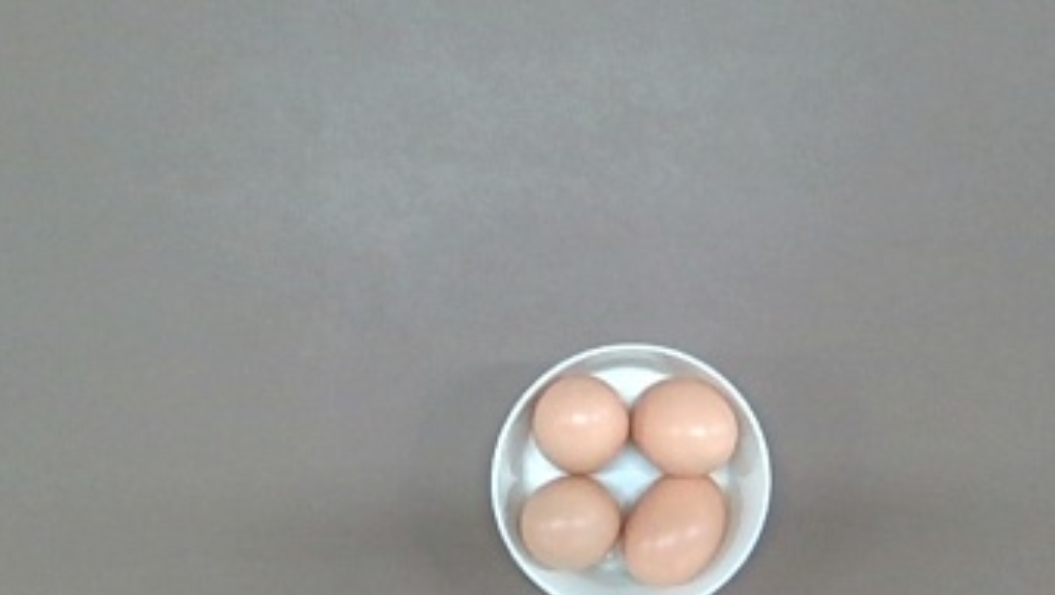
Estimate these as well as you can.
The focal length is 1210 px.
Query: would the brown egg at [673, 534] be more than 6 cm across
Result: No
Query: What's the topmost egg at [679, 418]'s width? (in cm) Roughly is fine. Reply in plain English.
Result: I'd estimate 4 cm.
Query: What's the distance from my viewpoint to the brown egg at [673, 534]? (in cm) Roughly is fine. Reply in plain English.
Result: 52 cm or so.
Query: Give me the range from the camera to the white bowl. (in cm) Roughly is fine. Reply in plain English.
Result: 53 cm from the camera.
